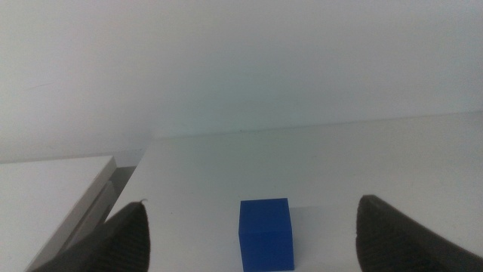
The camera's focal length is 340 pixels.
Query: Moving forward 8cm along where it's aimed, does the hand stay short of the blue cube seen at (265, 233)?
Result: Yep.
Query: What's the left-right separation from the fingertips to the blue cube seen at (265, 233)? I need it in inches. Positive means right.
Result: 0.7
